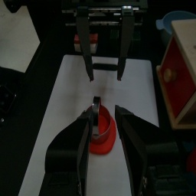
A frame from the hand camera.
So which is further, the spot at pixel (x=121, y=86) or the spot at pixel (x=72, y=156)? The spot at pixel (x=121, y=86).
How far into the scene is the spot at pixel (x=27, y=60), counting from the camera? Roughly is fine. 161 cm.
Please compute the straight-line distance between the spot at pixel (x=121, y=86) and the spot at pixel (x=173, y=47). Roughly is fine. 14 cm.
